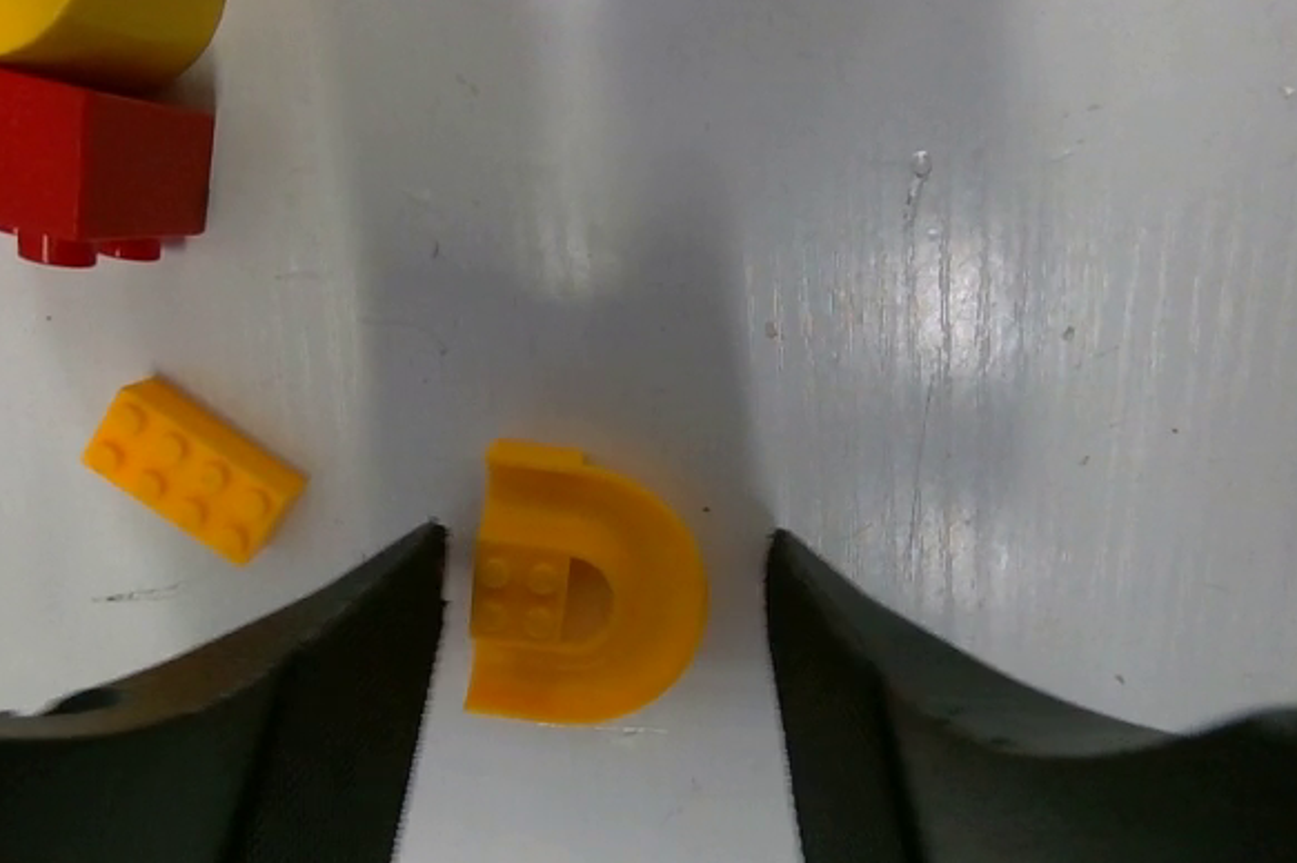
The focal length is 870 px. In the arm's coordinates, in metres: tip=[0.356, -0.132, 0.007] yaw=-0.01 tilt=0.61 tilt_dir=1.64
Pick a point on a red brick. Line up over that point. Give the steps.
Red brick: at (63, 159)
Where the gripper would land: (603, 547)
Error right in the picture ≈ -0.066 m
Error up in the picture ≈ 0.062 m
Picture right, in the arm's axes = (cos(yaw), sin(yaw)) = (cos(-0.01), sin(-0.01)) = (1.000, -0.010)
Picture up, in the arm's axes = (-sin(yaw), cos(yaw)) = (0.010, 1.000)
Move = error right * picture right + error up * picture up = -0.066 * (1.000, -0.010) + 0.062 * (0.010, 1.000) = (-0.065, 0.063) m
Target = tip + move = (0.356, -0.132) + (-0.065, 0.063) = (0.291, -0.069) m
Distance to move = sqrt((-0.065)^2 + 0.063^2) = 0.091 m
Lined up before the move (within 0.02 m)? 0.091 >= 0.02, so no
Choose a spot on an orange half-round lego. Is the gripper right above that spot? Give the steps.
Orange half-round lego: at (590, 612)
Where the gripper would land: (603, 547)
Error right in the picture ≈ -0.002 m
Error up in the picture ≈ -0.012 m
Picture right, in the arm's axes = (cos(yaw), sin(yaw)) = (cos(-0.01), sin(-0.01)) = (1.000, -0.010)
Picture up, in the arm's axes = (-sin(yaw), cos(yaw)) = (0.010, 1.000)
Move = error right * picture right + error up * picture up = -0.002 * (1.000, -0.010) + (-0.012) * (0.010, 1.000) = (-0.002, -0.012) m
Target = tip + move = (0.356, -0.132) + (-0.002, -0.012) = (0.354, -0.144) m
Distance to move = sqrt((-0.002)^2 + (-0.012)^2) = 0.012 m
Lined up (within 0.02 m)? 0.012 < 0.02, so yes
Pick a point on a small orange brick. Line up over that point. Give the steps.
Small orange brick: at (192, 468)
Where the gripper would land: (603, 547)
Error right in the picture ≈ -0.068 m
Error up in the picture ≈ 0.014 m
Picture right, in the arm's axes = (cos(yaw), sin(yaw)) = (cos(-0.01), sin(-0.01)) = (1.000, -0.010)
Picture up, in the arm's axes = (-sin(yaw), cos(yaw)) = (0.010, 1.000)
Move = error right * picture right + error up * picture up = -0.068 * (1.000, -0.010) + 0.014 * (0.010, 1.000) = (-0.068, 0.015) m
Target = tip + move = (0.356, -0.132) + (-0.068, 0.015) = (0.288, -0.117) m
Distance to move = sqrt((-0.068)^2 + 0.015^2) = 0.070 m
Lined up before the move (within 0.02 m)? 0.070 >= 0.02, so no
